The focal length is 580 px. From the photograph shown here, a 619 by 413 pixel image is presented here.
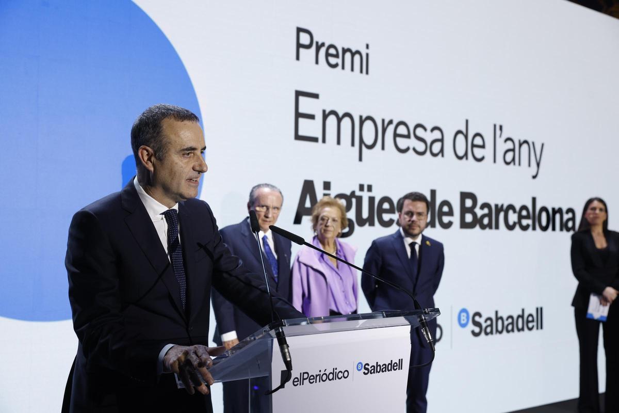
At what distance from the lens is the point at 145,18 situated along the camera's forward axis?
11.3ft

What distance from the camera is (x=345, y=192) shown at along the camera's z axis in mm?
4328

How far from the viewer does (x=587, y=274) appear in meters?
5.16

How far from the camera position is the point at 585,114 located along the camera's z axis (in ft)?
20.2

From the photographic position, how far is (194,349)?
1.49 meters

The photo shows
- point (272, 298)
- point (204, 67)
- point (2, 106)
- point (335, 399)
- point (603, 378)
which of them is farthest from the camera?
point (603, 378)

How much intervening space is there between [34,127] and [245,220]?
1304 millimetres

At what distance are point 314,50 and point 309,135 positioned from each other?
62 cm

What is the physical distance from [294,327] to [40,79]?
7.58 feet

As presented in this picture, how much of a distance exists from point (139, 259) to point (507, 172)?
435 cm

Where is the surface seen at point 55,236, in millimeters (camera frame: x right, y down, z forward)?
(-1362, 162, 3139)

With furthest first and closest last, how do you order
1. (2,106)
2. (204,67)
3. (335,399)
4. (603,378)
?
(603,378), (204,67), (2,106), (335,399)

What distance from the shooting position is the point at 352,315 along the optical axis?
173 centimetres

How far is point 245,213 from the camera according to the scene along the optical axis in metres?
3.83

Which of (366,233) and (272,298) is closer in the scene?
(272,298)

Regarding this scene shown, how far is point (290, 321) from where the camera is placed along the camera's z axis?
1548mm

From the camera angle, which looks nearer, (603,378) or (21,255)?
(21,255)

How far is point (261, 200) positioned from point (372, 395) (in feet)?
6.91

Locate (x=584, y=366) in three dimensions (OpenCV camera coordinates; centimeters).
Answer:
(236, 137, 501)

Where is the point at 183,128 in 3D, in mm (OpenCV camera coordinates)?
(-426, -265, 1983)

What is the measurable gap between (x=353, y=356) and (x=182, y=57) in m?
2.53

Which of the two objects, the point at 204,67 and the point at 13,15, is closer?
the point at 13,15

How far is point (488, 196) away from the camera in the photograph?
207 inches
